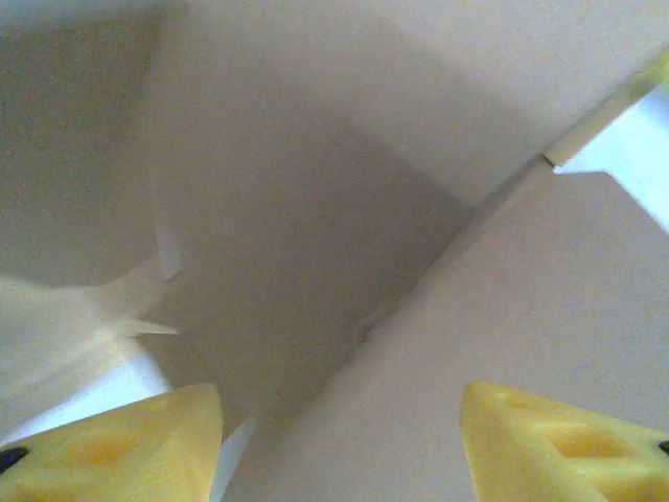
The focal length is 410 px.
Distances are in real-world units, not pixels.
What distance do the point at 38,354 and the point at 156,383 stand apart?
4.7cm

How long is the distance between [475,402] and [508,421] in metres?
0.01

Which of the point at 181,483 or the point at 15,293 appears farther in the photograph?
the point at 15,293

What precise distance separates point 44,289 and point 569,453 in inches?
7.51

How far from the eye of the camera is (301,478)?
190 millimetres

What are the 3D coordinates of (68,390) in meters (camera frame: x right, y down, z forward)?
(-0.108, 0.057, 0.165)

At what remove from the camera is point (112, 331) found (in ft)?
0.58

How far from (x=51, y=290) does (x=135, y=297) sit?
3.2 cm

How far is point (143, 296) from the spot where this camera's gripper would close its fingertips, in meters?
0.13

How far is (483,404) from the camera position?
0.08m

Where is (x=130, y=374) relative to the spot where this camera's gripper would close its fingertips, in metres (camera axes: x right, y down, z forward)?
(-0.089, 0.018, 0.081)

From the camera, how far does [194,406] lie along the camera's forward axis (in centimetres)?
8.0

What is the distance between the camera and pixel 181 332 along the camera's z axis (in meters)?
0.19

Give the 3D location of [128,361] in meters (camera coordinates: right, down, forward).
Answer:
(-0.089, 0.048, 0.176)

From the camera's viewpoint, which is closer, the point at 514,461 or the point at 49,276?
the point at 514,461

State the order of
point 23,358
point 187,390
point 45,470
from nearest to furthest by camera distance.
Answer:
1. point 45,470
2. point 187,390
3. point 23,358

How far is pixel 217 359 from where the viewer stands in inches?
7.41

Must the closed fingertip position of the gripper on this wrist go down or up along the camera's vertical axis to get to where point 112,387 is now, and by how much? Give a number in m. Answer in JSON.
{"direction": "down", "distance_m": 0.023}

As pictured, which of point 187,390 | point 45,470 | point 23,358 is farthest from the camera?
point 23,358

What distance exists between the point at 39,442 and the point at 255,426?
0.424ft

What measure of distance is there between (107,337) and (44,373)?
0.083 feet

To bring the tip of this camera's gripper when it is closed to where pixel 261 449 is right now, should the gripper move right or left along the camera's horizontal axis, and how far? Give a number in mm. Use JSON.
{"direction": "left", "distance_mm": 35}

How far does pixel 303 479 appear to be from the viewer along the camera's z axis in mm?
190

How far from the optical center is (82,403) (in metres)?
0.17

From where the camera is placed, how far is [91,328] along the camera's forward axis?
173mm

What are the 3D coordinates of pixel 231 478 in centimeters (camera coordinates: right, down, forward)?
(-4.5, 10.0, 17.8)

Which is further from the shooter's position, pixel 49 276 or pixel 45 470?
pixel 49 276
